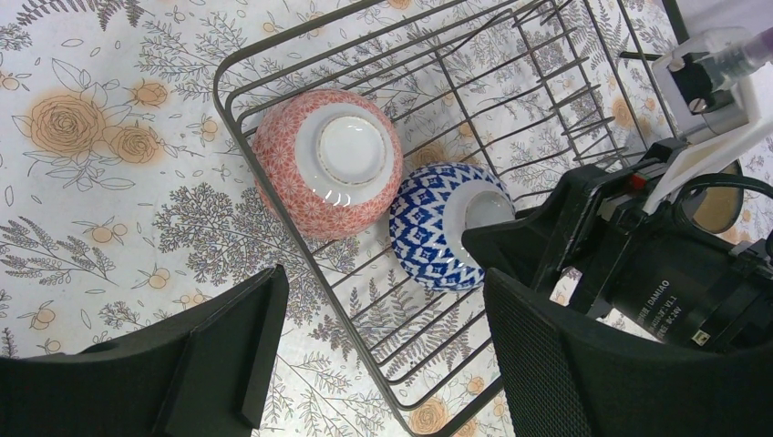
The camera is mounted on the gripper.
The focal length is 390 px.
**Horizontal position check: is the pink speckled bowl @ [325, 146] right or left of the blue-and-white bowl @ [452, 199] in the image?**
Left

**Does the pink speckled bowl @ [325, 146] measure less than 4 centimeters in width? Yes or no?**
No

